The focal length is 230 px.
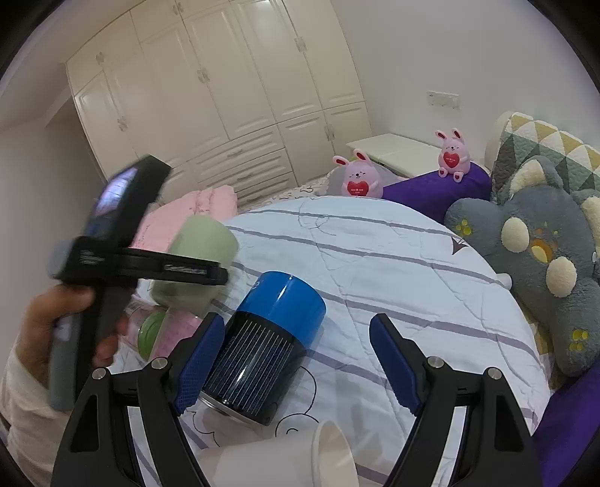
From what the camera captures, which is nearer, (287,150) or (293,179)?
(287,150)

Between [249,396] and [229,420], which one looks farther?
[229,420]

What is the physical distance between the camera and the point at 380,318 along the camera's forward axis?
0.338ft

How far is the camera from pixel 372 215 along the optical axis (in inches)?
11.70

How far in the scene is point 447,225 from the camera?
565mm

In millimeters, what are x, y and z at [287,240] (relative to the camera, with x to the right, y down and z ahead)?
(-12, -22, 314)

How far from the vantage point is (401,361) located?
76 millimetres

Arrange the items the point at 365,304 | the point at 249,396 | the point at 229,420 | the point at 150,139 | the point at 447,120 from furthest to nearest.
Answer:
the point at 150,139 → the point at 447,120 → the point at 365,304 → the point at 229,420 → the point at 249,396

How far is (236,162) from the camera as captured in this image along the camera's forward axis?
1.710m

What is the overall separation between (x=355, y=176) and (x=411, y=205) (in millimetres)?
185

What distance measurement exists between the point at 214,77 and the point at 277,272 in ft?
6.032

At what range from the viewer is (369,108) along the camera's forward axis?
5.116 feet

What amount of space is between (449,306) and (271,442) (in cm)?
17.0

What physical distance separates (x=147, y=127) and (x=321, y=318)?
1998 mm

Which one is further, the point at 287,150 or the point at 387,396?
the point at 287,150

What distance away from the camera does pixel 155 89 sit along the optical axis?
46.59 inches

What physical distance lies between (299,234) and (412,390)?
266mm

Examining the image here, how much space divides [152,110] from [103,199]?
6.200 feet

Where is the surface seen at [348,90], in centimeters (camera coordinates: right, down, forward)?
(42.9, -135.9, 149.9)

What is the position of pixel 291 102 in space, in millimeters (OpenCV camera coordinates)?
(-31, -1200, 1506)

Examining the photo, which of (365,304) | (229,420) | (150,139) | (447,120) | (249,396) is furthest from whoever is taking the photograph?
(150,139)

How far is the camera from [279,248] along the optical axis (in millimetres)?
305

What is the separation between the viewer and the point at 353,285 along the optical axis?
0.220 metres
